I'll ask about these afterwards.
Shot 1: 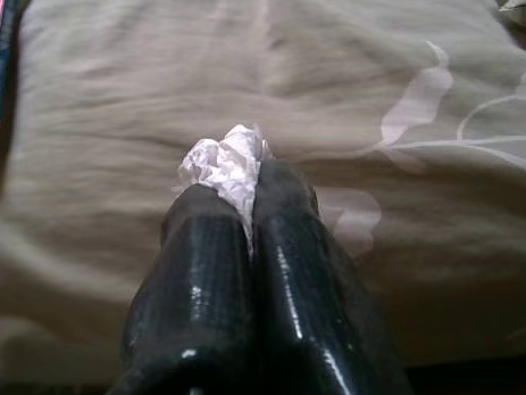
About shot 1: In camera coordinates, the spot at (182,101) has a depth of 23.2cm.
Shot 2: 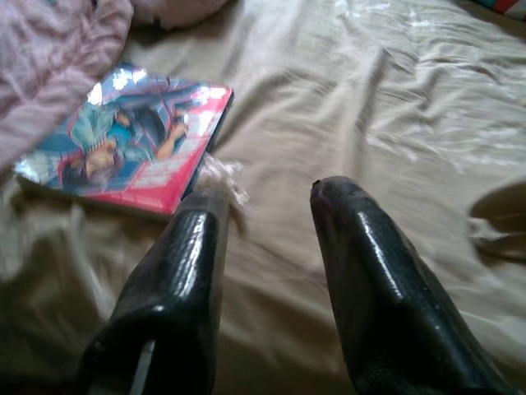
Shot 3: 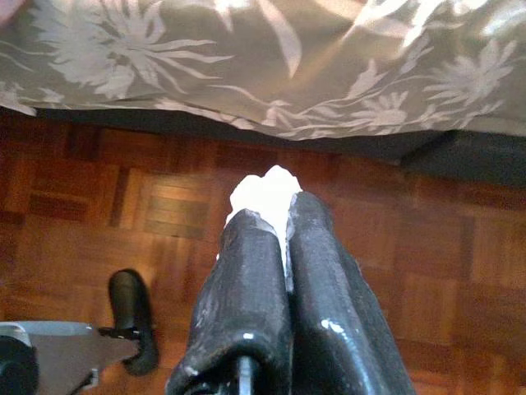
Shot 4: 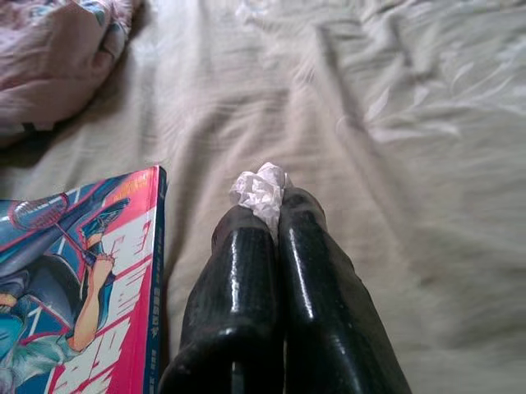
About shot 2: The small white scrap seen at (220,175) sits 33.0cm from the camera.
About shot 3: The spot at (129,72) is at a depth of 35.5cm.
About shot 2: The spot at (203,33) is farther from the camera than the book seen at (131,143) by 19.3cm.
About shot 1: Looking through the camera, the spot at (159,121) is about 22.6cm away.
